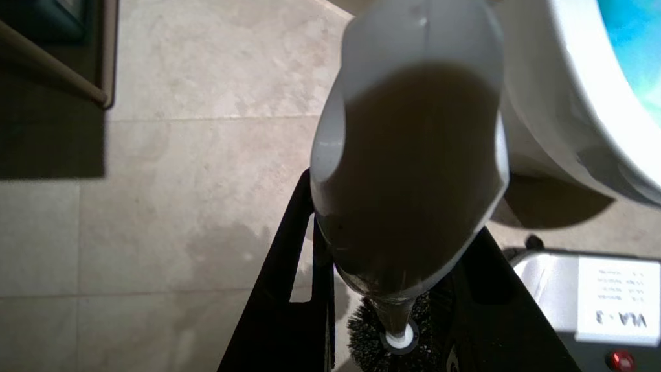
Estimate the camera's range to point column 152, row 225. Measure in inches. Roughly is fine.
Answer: Approximately 30 inches
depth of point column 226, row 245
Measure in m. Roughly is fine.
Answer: Approximately 0.76 metres
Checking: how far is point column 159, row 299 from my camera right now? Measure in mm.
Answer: Approximately 746 millimetres
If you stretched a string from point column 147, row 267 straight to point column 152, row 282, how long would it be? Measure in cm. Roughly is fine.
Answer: Approximately 3 centimetres
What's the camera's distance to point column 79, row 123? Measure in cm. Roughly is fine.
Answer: Approximately 78 centimetres
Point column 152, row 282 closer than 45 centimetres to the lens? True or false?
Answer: False
